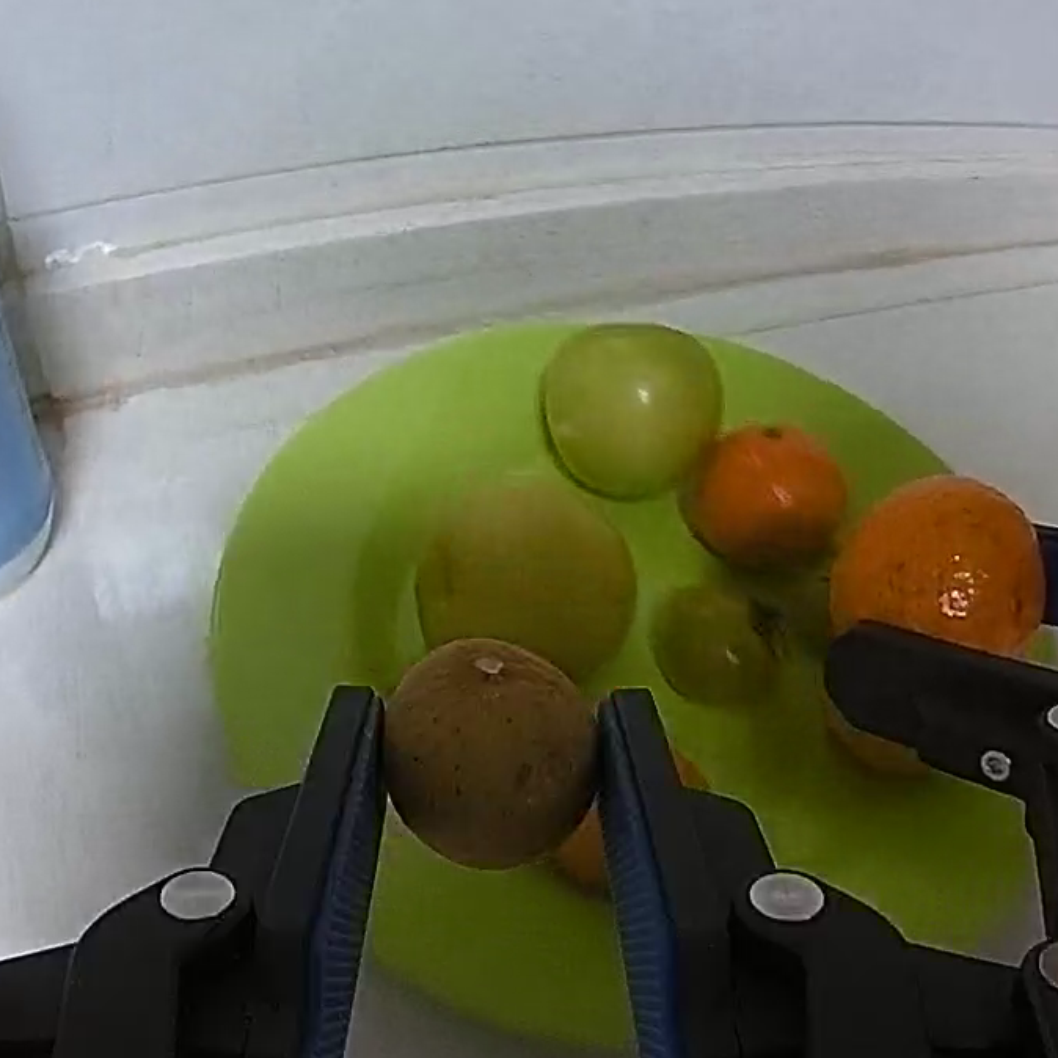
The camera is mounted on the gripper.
Input: Would you mind estimating how wide the brown round fruit at (487,726) is in centimetres? Leave out the unit.
Output: 2.3
Input: Could you estimate how far the green plate at (313,598) is from the camera in centimetres? Leave out the unit.
Output: 23.1
